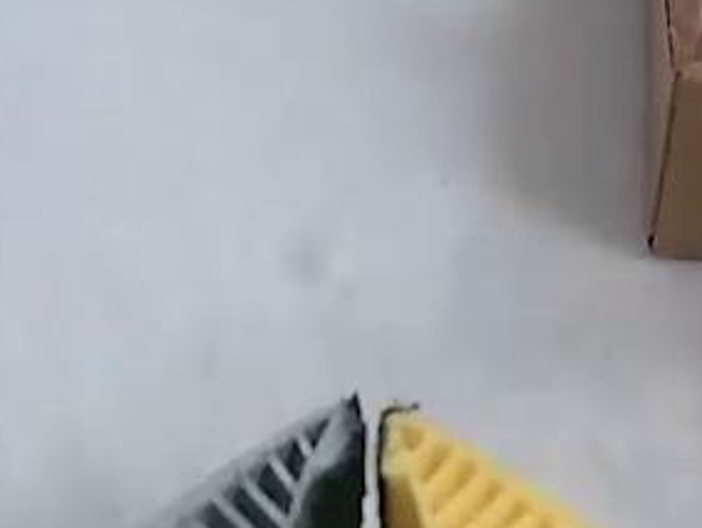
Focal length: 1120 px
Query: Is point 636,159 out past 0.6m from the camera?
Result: No.
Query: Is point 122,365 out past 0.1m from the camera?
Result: Yes.
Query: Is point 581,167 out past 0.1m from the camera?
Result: Yes.
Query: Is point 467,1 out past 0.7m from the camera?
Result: No.
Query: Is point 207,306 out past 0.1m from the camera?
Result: Yes.
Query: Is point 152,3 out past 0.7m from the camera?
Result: No.
